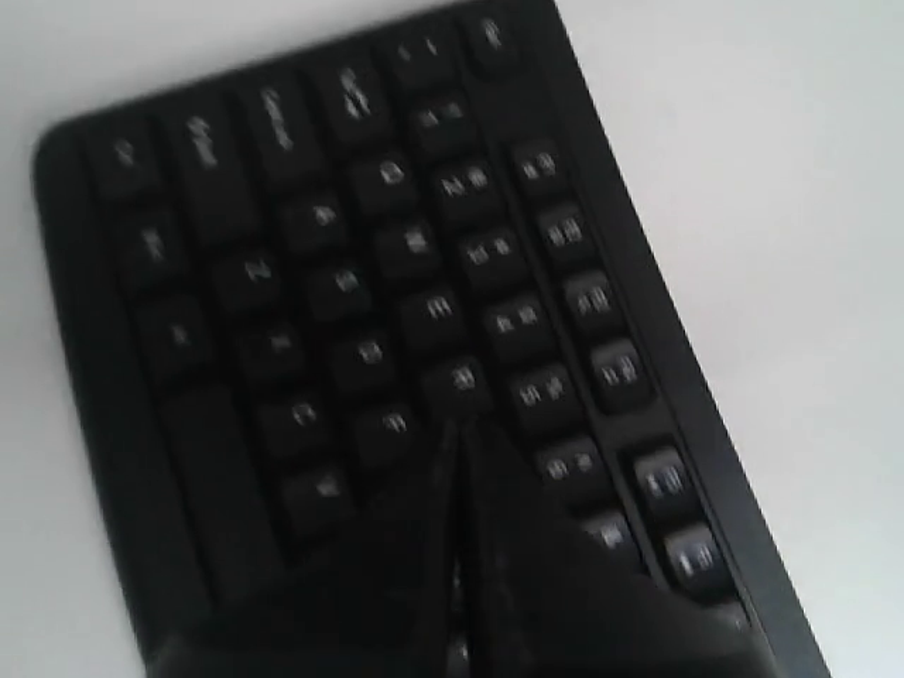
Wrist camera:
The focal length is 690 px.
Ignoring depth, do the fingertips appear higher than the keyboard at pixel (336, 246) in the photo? No.
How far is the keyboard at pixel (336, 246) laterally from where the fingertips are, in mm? 29 mm left.
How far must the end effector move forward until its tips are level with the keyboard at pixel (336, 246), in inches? Close to 2.6 in.
